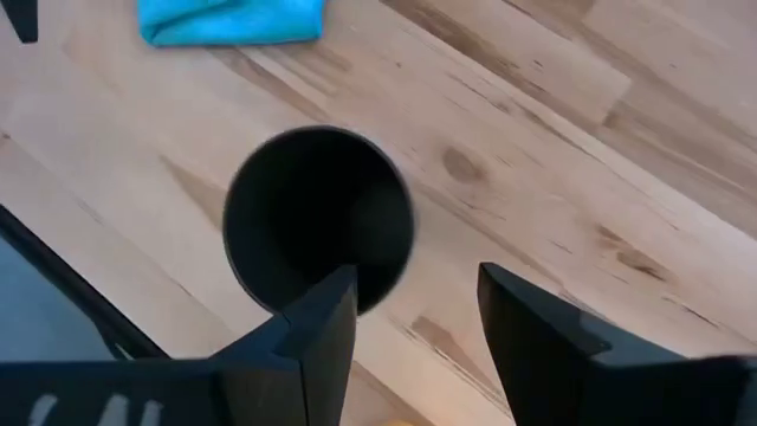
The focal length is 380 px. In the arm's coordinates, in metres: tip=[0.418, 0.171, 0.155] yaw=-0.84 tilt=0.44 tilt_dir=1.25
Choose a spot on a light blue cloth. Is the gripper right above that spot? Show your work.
Light blue cloth: pixel (180, 23)
Going straight down, the gripper lands at: (455, 245)
Error right in the picture ~ -0.211 m
Error up in the picture ~ 0.173 m
Picture right, in the arm's axes = (cos(yaw), sin(yaw)) = (cos(-0.84), sin(-0.84)) = (0.667, -0.745)
Picture up, in the arm's axes = (-sin(yaw), cos(yaw)) = (0.745, 0.667)
Move = error right * picture right + error up * picture up = -0.211 * (0.667, -0.745) + 0.173 * (0.745, 0.667) = (-0.012, 0.273) m
New position = tip + move = (0.418, 0.171) + (-0.012, 0.273) = (0.406, 0.444) m
Distance to move = sqrt((-0.012)**2 + 0.273**2) = 0.273 m
Lined up (within 0.02 m)? 0.273 >= 0.02, so no
